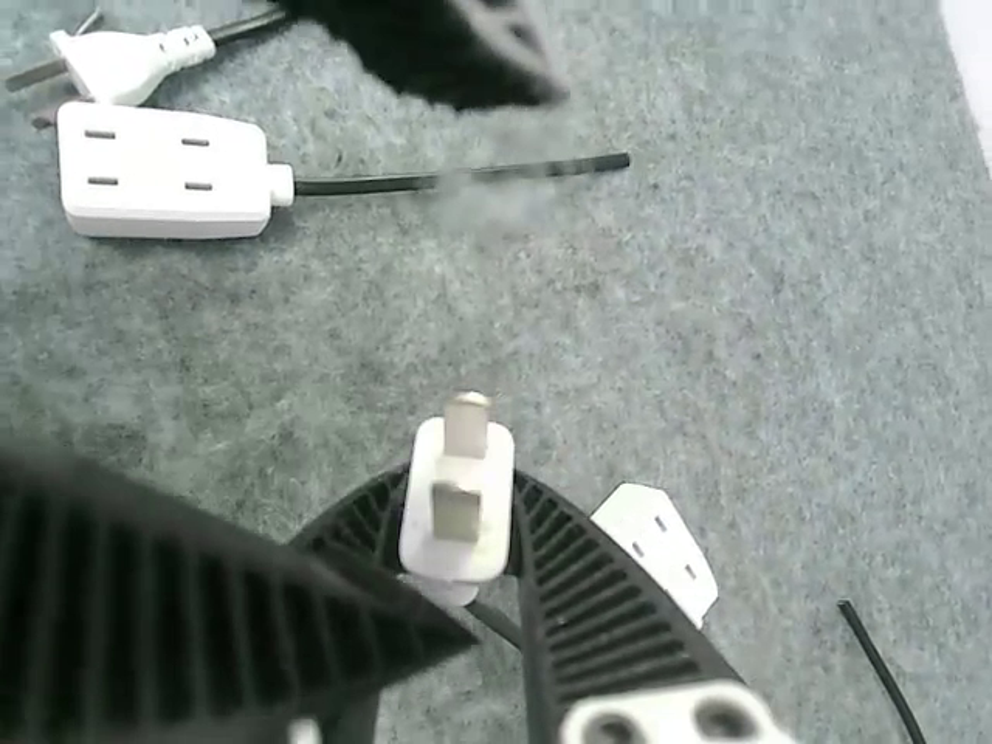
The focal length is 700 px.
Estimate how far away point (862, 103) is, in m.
0.340
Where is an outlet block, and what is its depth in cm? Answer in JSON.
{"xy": [157, 172], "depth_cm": 18.0}
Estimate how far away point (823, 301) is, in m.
0.310
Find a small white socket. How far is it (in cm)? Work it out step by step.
Position in the image: (659, 546)
Endpoints: (613, 491), (716, 596)
Size in pixels = sqrt((716 - 613)^2 + (596 - 491)^2) = 147 px
Actual size ≈ 5.0 cm
Depth = focal length * actual size / size in pixels = 700 * 5.0 / 147 = 23.8 cm
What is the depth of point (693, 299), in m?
0.278
